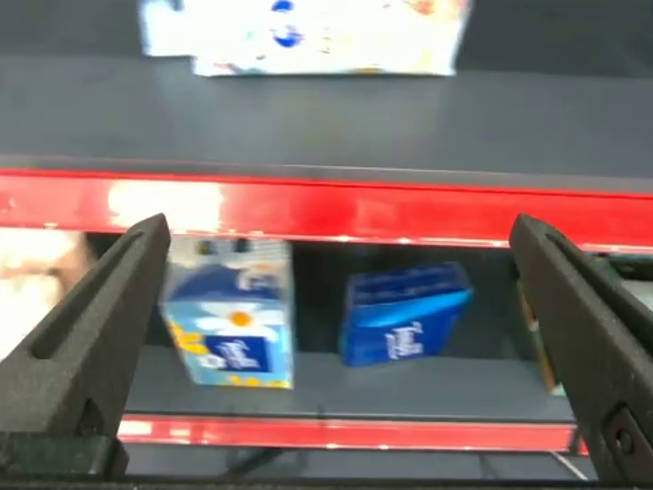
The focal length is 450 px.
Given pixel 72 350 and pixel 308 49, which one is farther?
pixel 308 49

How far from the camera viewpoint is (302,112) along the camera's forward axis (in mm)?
320

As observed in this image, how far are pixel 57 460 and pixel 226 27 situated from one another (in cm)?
31.4

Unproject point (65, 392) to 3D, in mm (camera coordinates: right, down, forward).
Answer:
(-42, 24, 69)

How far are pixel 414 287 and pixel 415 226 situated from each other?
0.267 meters

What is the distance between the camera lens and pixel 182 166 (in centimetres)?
27.7

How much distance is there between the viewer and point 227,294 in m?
0.468

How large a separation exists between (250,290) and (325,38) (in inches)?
10.22

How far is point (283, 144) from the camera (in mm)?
293

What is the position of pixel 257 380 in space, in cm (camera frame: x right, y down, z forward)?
(-9.2, 17.9, 58.7)

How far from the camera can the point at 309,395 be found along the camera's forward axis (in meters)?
0.607

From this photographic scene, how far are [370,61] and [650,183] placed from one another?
0.688 feet

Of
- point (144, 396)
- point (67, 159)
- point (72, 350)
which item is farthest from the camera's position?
point (144, 396)

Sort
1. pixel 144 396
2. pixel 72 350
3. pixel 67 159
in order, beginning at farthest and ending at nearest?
pixel 144 396 > pixel 67 159 > pixel 72 350

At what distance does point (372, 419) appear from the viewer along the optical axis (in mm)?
599

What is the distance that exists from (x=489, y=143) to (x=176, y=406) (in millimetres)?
503

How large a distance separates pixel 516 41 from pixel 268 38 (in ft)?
0.821

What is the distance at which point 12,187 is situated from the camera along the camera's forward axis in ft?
0.866

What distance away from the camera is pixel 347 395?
24.03 inches

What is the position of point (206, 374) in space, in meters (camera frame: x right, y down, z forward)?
(-0.157, 0.169, 0.572)

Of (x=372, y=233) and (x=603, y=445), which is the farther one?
(x=372, y=233)

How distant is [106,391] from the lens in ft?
0.277

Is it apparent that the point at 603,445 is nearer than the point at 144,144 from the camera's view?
Yes
